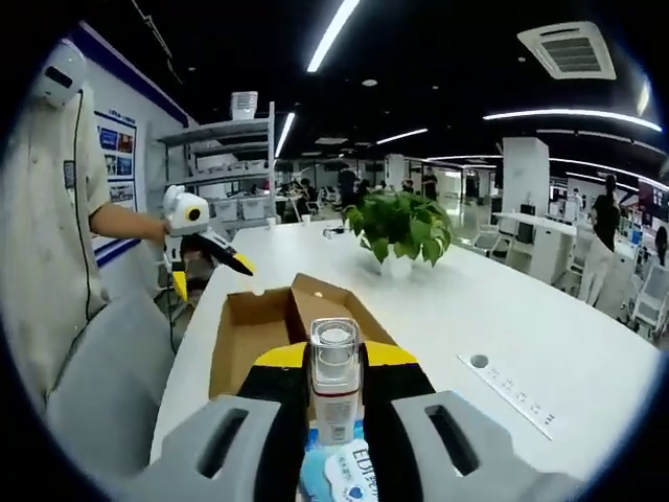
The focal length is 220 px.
Q: In this image, which is closer: the point at (x=447, y=156) or the white bottle at (x=335, y=382)?
1) the white bottle at (x=335, y=382)
2) the point at (x=447, y=156)
A: 1
Q: Looking at this photo, would you say the point at (x=184, y=145) is nearer to the camera than the point at (x=170, y=360)?
1) No
2) Yes
A: 1
Q: How far does the point at (x=386, y=279) lie from the point of view of this shot?
1) 9.6 inches
2) 16.6 inches
3) 28.5 inches
A: 3
